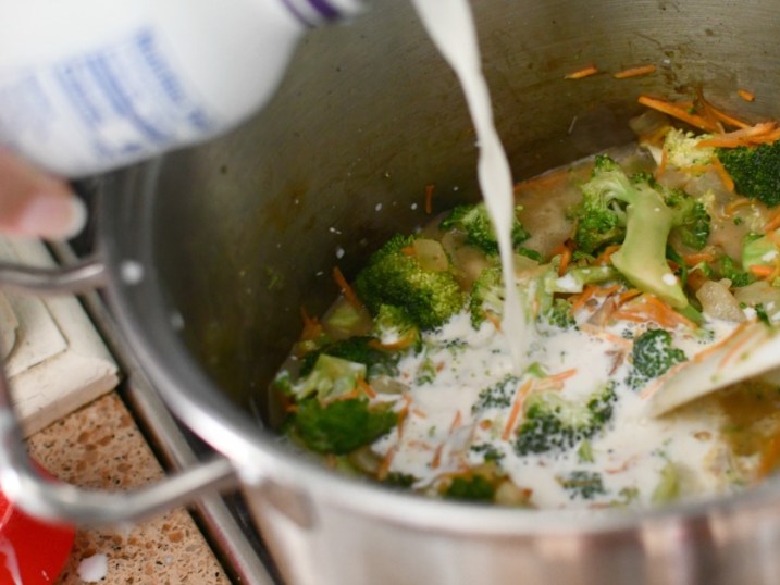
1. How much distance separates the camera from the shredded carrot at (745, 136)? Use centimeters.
56.0 centimetres
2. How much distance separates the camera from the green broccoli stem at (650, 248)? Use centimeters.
52.5 centimetres
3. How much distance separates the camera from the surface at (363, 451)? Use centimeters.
49.4 centimetres
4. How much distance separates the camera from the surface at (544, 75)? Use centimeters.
56.5 centimetres
